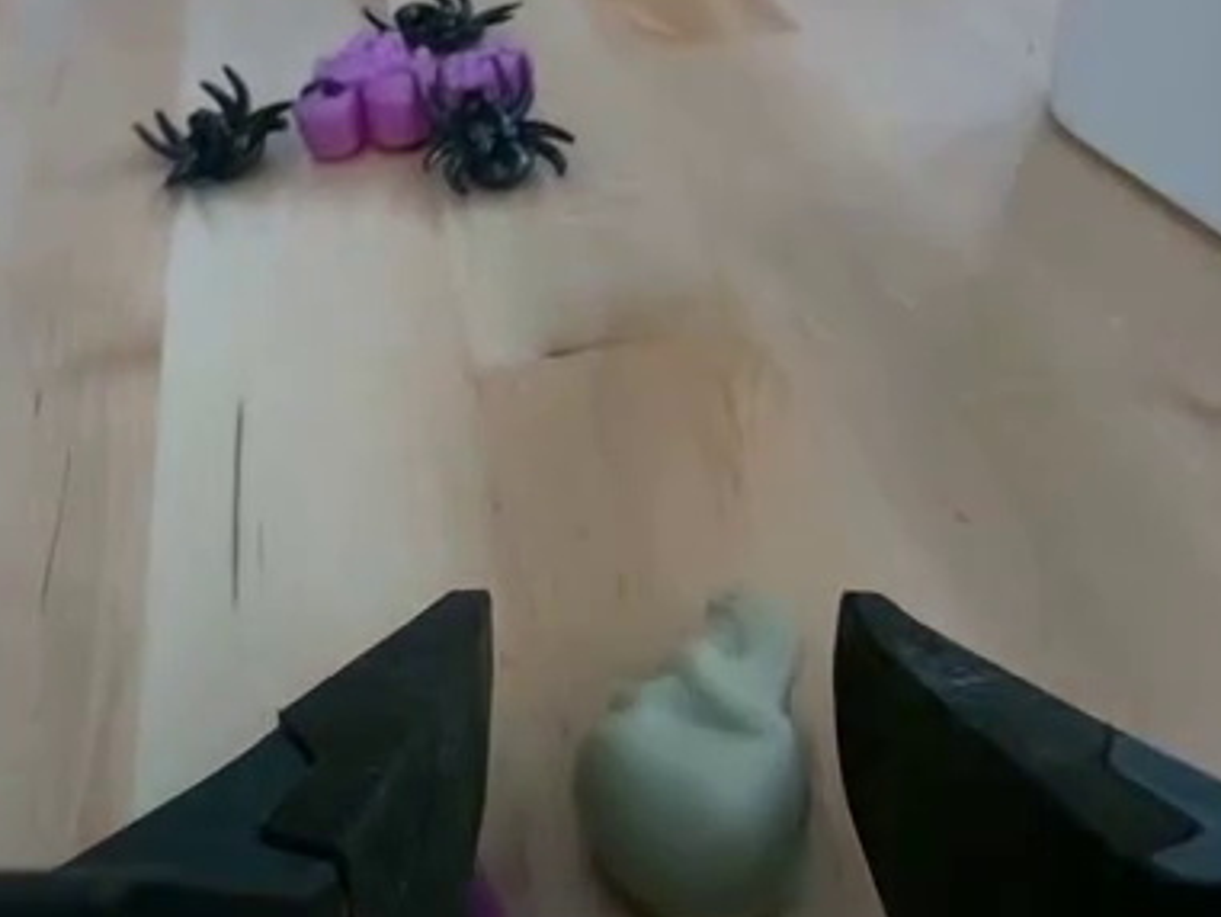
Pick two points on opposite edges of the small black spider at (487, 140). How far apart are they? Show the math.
Actual span: about 2.6 cm
Edge pixels: (430, 143), (571, 137)
Apparent span = sqrt((571 - 430)^2 + (143 - 137)^2) = 141 px
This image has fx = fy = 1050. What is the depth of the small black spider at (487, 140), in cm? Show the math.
Distance = focal length * actual span / apparent span = 1050 * 2.6 / 141 = 19.4 cm
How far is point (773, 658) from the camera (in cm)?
11.0
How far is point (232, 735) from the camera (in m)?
0.114
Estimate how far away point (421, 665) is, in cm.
8.7
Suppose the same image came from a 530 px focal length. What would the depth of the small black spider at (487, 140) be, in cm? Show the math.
Distance = focal length * actual span / apparent span = 530 * 2.6 / 141 = 9.8 cm
